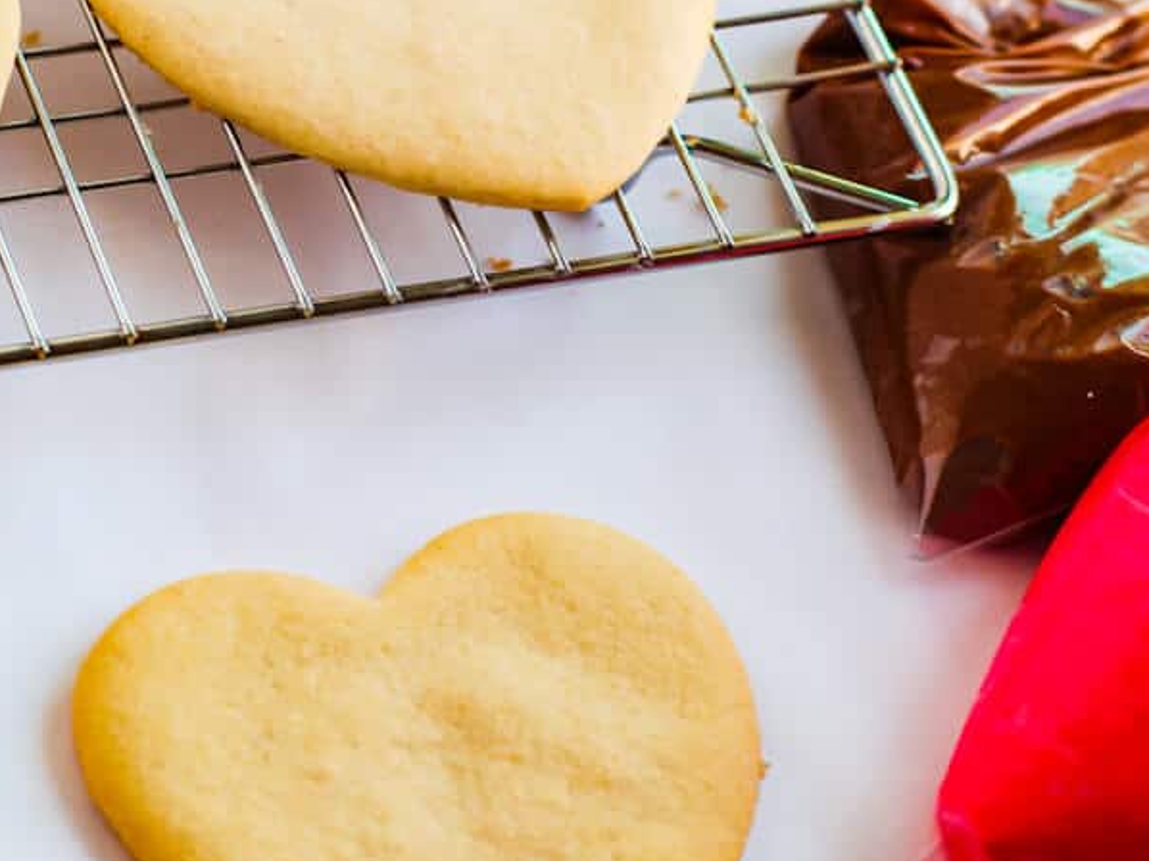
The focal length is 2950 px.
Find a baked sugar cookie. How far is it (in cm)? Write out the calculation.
Pixel: (440, 781)
Edges: (73, 721), (746, 827)
Span in pixels = sqrt((746 - 73)**2 + (827 - 721)**2) = 681 px
Physical span ~ 8.5 cm
Depth = focal length * physical span / span in pixels = 2950 * 8.5 / 681 = 36.8 cm
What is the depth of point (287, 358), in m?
0.415
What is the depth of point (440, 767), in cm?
36.9
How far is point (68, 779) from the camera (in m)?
0.371
